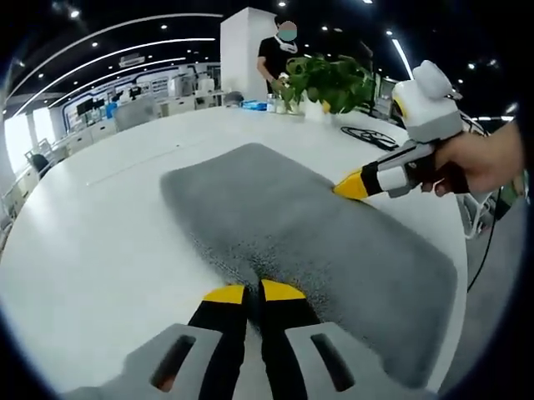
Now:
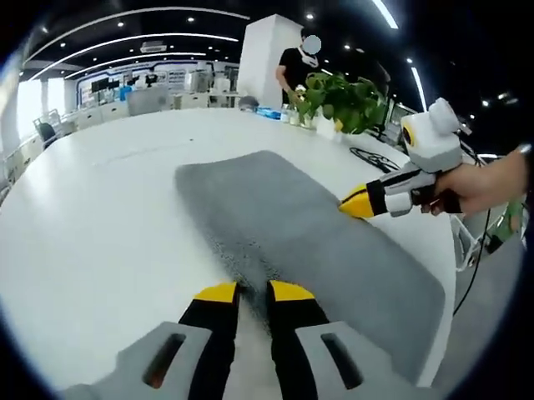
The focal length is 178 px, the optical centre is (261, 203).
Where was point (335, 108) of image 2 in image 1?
[319, 90]
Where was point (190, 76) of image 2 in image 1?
[173, 82]
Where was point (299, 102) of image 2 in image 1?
[284, 90]
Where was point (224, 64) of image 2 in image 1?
[205, 65]
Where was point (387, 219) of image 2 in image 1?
[385, 198]
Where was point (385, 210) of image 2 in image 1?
[380, 189]
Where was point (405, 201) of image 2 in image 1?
[399, 176]
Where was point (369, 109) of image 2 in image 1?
[354, 86]
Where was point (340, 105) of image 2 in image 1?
[324, 86]
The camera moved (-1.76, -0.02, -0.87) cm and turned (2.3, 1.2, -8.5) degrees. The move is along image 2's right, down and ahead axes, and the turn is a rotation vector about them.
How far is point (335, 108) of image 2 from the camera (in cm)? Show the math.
Same point in image 1: (319, 90)
Lens distortion: too large to triangulate
Depth ≈ 52.3 cm
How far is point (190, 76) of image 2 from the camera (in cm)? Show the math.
Same point in image 1: (173, 82)
Lens distortion: too large to triangulate
Depth ≈ 258.3 cm
